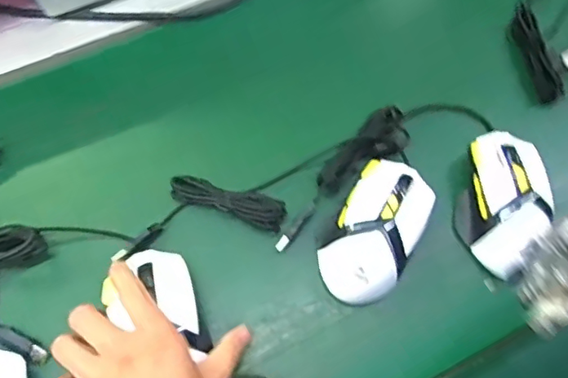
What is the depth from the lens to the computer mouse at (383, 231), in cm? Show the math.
Edges: (407, 164), (337, 299)
True size across the line of sight: about 12.1 cm
Size in pixels = sqrt((407 - 337)^2 + (299 - 164)^2) = 152 px
Focal length: about 530 px
Distance = focal length * true size / size in pixels = 530 * 12.1 / 152 = 42.2 cm
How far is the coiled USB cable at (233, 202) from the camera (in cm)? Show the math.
Edges: (170, 181), (284, 219)
True size across the line of sight: about 9.9 cm
Size in pixels = sqrt((284 - 170)^2 + (219 - 181)^2) = 120 px
Distance = focal length * true size / size in pixels = 530 * 9.9 / 120 = 43.7 cm
